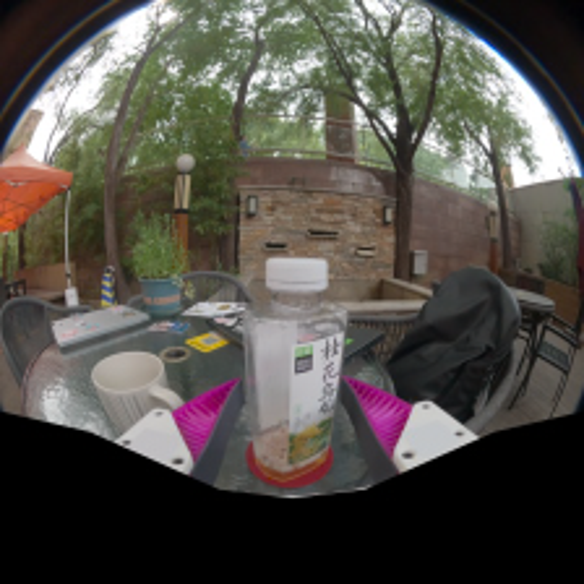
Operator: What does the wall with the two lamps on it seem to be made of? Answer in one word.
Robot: Stone
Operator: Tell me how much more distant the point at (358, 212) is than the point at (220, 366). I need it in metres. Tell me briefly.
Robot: Estimated 3.12 meters.
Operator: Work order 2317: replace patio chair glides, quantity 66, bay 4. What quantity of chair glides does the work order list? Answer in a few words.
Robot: 66 chair glides
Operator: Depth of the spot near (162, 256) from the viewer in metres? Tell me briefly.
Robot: Approximately 0.63 meters.
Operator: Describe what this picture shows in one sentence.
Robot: A gripper with pink fingers is at a clear bottle with a white cap on an outdoor patio table, with a mug, a potted plant, chairs and trees around it.
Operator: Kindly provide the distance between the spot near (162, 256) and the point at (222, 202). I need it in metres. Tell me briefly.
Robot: My estimate is 2.50 meters.
